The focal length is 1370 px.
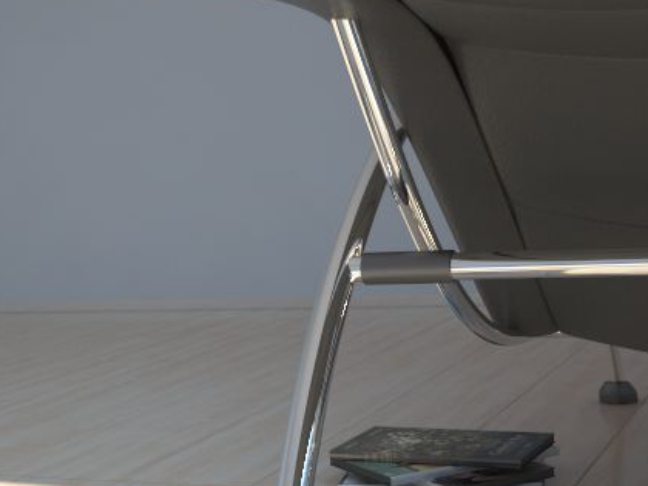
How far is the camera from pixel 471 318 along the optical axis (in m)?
1.51

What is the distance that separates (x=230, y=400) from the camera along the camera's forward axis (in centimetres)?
299

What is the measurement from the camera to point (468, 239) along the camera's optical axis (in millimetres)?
1574

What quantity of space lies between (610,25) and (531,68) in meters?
0.19

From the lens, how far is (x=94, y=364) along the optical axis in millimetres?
3637

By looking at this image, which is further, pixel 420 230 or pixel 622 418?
pixel 622 418

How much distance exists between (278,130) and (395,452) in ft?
8.55

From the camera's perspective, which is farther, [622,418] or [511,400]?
[511,400]

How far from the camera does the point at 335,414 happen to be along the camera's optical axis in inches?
109

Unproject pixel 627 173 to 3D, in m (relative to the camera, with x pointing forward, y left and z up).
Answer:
(1.38, -0.30, 0.07)

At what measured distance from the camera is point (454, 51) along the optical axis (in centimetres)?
132

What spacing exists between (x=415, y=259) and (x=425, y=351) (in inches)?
89.2

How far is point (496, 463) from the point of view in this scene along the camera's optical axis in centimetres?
206

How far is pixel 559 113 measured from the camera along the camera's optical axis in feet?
4.37

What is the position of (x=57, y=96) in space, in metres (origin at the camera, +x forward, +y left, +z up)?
(4.93, 0.97, 0.53)

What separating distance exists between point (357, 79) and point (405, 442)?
1.09m

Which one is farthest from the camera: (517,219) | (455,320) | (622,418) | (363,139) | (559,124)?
(363,139)

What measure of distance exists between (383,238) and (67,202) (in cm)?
122

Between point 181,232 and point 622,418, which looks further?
point 181,232

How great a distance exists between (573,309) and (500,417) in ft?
3.42

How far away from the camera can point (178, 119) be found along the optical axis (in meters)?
4.76

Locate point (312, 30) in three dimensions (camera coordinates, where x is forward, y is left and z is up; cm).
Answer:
(455, 4, 70)

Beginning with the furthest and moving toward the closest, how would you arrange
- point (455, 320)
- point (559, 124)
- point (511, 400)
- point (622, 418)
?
point (455, 320) > point (511, 400) > point (622, 418) > point (559, 124)
